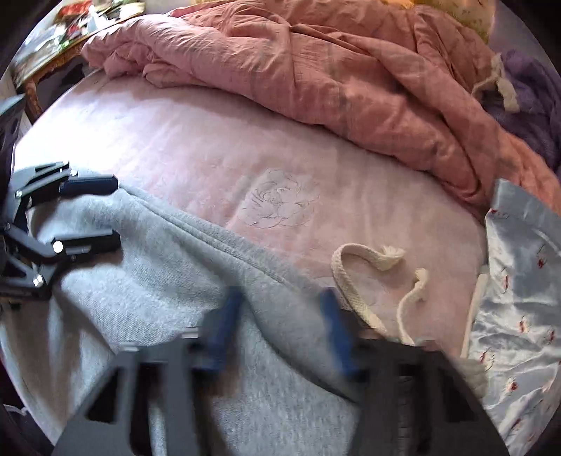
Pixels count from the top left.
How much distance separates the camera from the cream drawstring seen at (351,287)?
approximately 13.8 centimeters

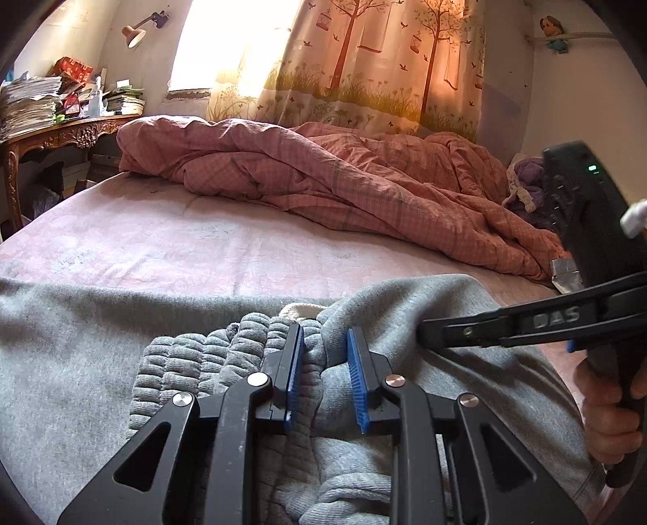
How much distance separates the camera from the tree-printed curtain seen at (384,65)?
approximately 88.1 centimeters

